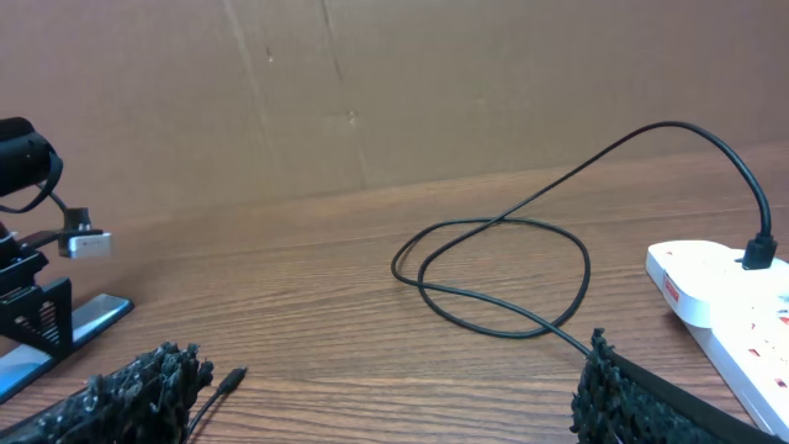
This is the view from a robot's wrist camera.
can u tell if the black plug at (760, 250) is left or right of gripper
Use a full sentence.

To bring the tool in line with the black plug at (760, 250), nudge it right.

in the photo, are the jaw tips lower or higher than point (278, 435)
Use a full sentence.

The jaw tips are higher in the photo.

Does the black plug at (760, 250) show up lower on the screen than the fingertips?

No.

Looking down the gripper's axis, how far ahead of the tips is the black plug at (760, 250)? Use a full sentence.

Depth-wise, along the approach, the black plug at (760, 250) lies in front of the fingers by 0.165 metres.

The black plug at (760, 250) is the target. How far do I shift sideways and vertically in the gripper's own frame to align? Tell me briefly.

Go 0.247 metres to the right and 0.059 metres down.

